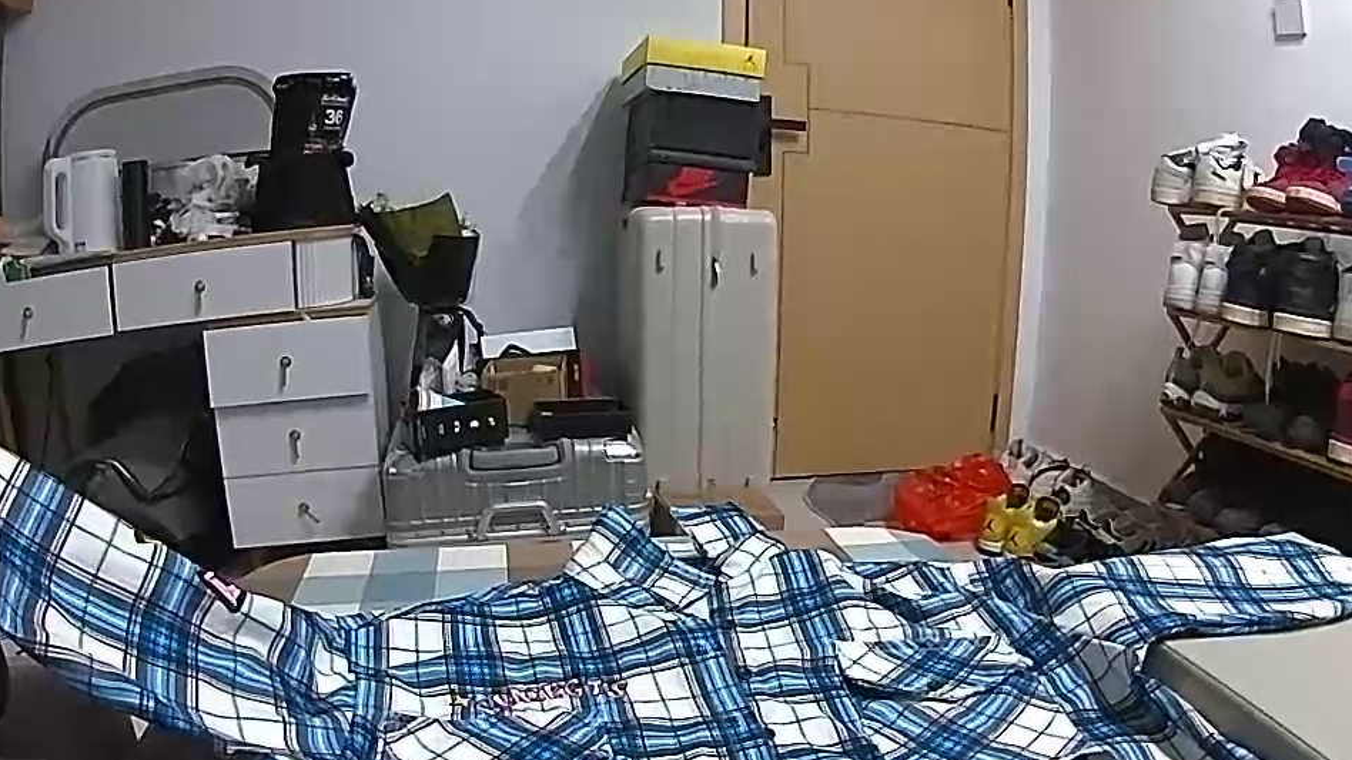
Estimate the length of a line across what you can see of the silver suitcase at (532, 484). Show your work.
True size ≈ 46.8 cm
Edges: (384, 488), (649, 482)
Size in pixels = √((649 - 384)² + (488 - 482)²) = 265 px
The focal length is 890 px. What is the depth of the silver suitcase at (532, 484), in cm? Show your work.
Depth = focal length × true size / size in pixels = 890 × 46.8 / 265 = 157.2 cm
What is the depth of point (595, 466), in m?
1.527
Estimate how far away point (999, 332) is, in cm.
241.4
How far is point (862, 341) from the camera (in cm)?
232.9
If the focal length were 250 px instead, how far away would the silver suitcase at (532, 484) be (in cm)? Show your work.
Depth = focal length × true size / size in pixels = 250 × 46.8 / 265 = 44.2 cm
